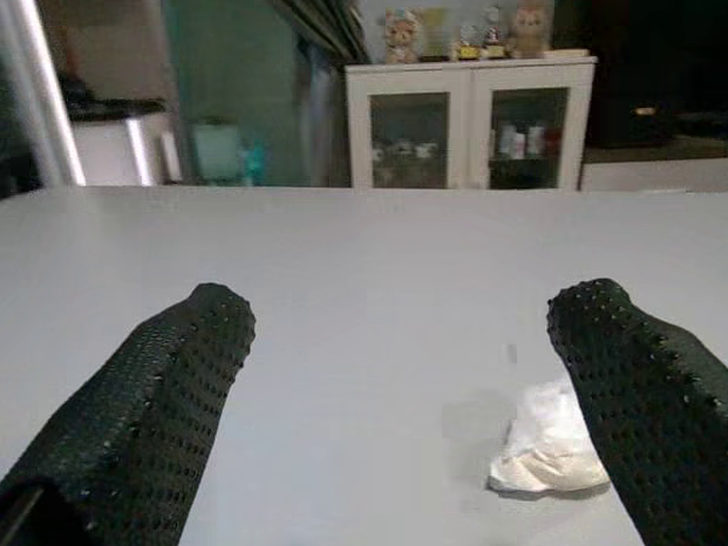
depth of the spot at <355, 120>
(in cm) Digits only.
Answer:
114.3
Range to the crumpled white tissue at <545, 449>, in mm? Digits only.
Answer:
211
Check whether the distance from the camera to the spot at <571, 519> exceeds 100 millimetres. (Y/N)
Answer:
Y
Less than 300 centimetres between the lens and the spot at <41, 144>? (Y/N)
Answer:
Y
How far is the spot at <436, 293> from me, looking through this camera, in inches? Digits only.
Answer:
14.0
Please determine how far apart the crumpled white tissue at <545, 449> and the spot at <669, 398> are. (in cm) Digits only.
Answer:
15.9
